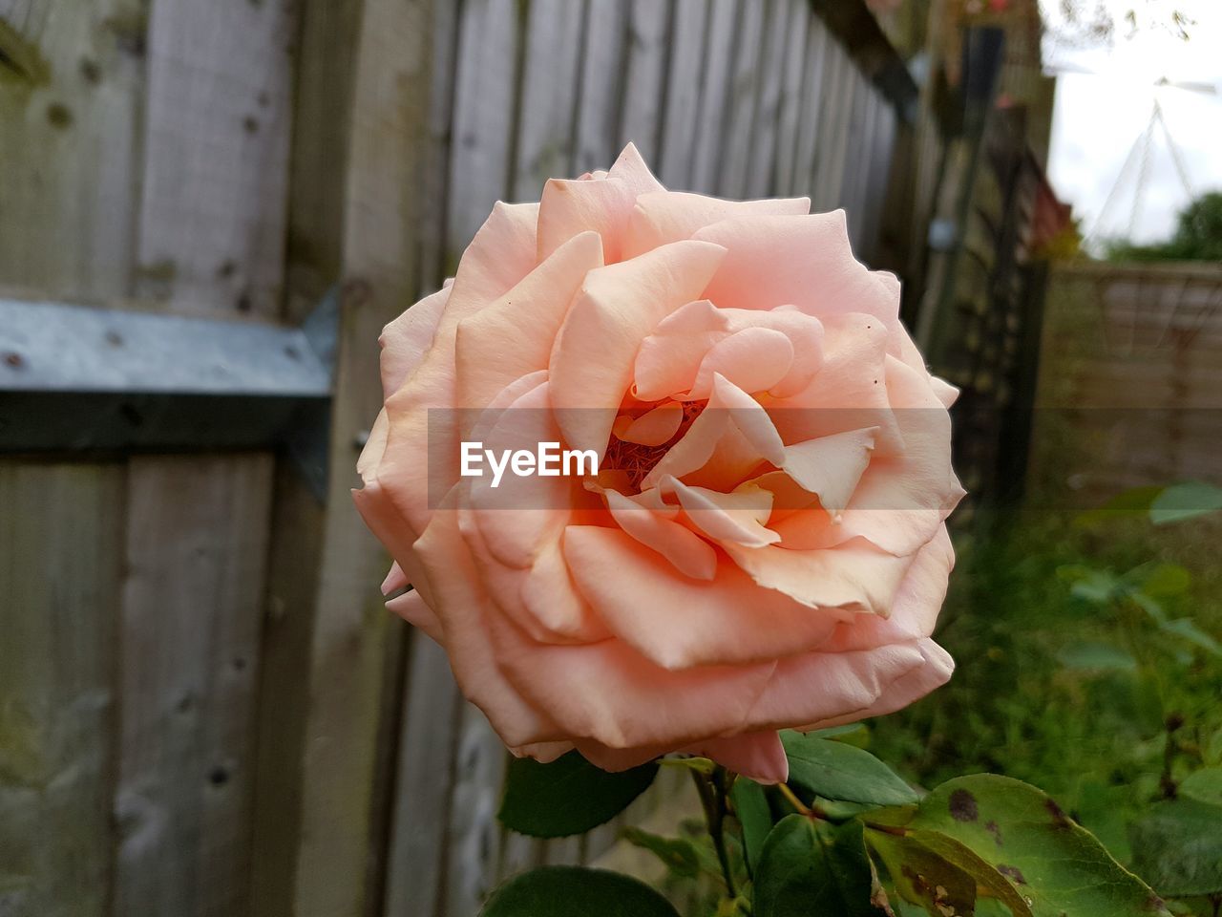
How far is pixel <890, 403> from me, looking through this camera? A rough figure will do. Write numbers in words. one hundred sixty-three millimetres
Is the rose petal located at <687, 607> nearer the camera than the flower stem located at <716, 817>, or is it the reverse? the rose petal
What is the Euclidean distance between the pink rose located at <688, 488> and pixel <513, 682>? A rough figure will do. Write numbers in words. forty millimetres
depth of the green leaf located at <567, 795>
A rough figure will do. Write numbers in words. two hundred millimetres
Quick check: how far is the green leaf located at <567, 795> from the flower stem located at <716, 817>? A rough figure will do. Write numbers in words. thirty-three millimetres
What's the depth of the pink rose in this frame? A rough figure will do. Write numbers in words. one hundred forty-seven millimetres
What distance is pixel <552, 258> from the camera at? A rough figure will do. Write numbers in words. one hundred fifty-four millimetres
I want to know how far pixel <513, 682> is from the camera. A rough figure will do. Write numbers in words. one hundred forty-five millimetres
